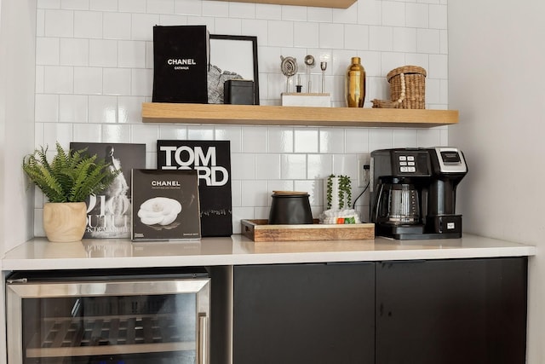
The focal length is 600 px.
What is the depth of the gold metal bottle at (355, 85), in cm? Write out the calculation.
Endpoints: (355, 56), (355, 107)
Actual size ≈ 22.2 cm
Size in pixels = 107 − 56 = 51 px
Depth = focal length × actual size / size in pixels = 600 × 22.2 / 51 = 261.2 cm
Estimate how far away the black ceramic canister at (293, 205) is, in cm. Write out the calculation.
Endpoints: (268, 219), (313, 219)
Actual size ≈ 18.2 cm
Size in pixels = 313 − 268 = 45 px
Depth = focal length × actual size / size in pixels = 600 × 18.2 / 45 = 242.7 cm
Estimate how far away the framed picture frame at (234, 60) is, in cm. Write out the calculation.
Endpoints: (255, 36), (255, 104)
Actual size ≈ 30.2 cm
Size in pixels = 104 − 36 = 68 px
Depth = focal length × actual size / size in pixels = 600 × 30.2 / 68 = 266.5 cm
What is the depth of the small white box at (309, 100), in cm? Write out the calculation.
Endpoints: (280, 99), (331, 100)
Actual size ≈ 21.2 cm
Size in pixels = √((331 − 280)² + (100 − 99)²) = 51 px
Depth = focal length × actual size / size in pixels = 600 × 21.2 / 51 = 249.4 cm
